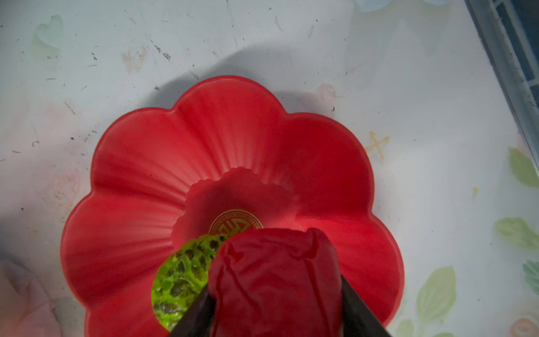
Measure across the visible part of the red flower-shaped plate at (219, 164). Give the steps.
True size ≈ 23.1 cm
Opposite edges: (71, 213), (373, 196)
Size in pixels = sqrt((373 - 71)^2 + (213 - 196)^2) = 302 px
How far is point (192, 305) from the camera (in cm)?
6.6
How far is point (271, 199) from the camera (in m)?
0.187
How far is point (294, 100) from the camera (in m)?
0.187
